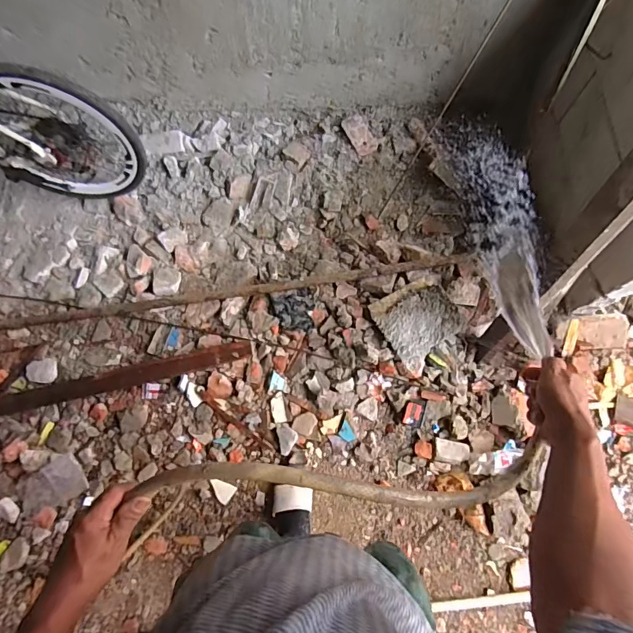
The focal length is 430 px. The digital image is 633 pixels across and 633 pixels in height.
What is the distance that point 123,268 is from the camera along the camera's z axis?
1.427 meters

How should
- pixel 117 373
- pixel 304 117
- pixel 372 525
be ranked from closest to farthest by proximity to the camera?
pixel 372 525
pixel 117 373
pixel 304 117

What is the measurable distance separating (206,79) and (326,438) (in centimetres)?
126.6

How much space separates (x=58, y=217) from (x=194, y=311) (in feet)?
2.049

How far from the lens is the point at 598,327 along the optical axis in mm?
1282

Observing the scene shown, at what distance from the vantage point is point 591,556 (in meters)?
0.334

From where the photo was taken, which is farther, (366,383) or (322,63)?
(322,63)

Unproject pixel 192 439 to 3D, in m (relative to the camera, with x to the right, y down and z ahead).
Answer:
(-0.366, 0.362, 1.265)

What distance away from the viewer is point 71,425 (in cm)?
128.2

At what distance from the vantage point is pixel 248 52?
1381 millimetres

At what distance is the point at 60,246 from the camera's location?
1.457 metres

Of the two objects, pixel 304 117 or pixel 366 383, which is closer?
pixel 366 383

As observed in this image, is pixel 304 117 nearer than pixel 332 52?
No

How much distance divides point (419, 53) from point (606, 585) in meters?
1.504

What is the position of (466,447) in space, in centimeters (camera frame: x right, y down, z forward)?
(42.1, 36.8, 120.6)

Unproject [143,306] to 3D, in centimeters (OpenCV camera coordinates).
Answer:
(-55.4, -3.1, 137.5)

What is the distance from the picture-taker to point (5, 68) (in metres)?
1.080

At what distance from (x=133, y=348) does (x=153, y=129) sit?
84.9cm

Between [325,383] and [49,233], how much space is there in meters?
1.083

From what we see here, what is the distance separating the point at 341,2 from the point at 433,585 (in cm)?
164.0

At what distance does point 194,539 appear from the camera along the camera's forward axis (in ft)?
3.917

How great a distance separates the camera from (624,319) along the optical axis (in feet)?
4.236

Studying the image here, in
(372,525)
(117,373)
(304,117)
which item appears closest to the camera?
(372,525)
